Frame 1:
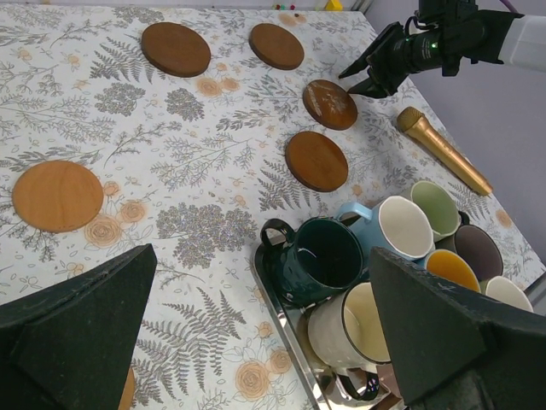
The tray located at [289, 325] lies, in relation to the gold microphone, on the left side of it in the image.
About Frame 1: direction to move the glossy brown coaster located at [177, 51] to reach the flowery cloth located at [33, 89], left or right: left
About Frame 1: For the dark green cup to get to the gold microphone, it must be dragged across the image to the right.
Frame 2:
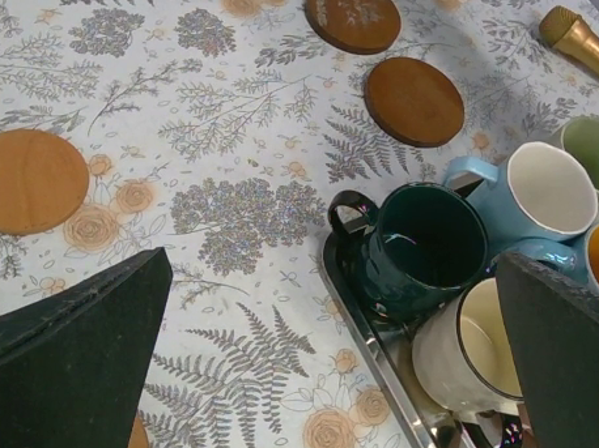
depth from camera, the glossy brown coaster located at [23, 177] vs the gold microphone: closer
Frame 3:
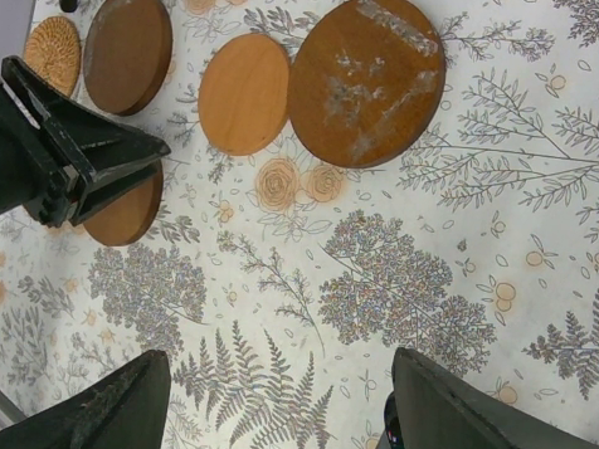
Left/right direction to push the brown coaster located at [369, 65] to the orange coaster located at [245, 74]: left.
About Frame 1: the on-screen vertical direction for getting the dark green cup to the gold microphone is up
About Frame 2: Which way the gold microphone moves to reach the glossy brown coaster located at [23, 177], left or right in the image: left.
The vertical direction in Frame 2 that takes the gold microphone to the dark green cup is down.
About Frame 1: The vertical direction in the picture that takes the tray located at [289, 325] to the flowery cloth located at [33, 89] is up.
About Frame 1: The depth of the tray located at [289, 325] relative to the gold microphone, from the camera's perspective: closer.
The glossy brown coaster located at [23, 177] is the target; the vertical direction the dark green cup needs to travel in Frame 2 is up.
